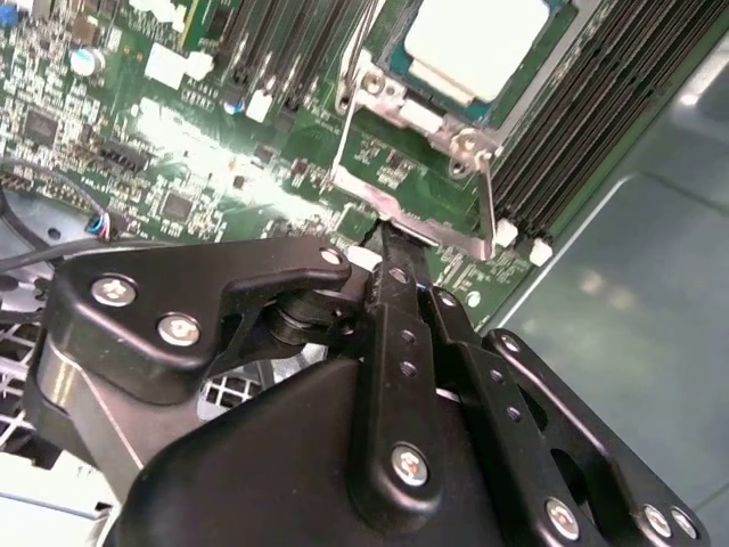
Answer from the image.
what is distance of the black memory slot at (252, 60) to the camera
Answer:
6.6 inches
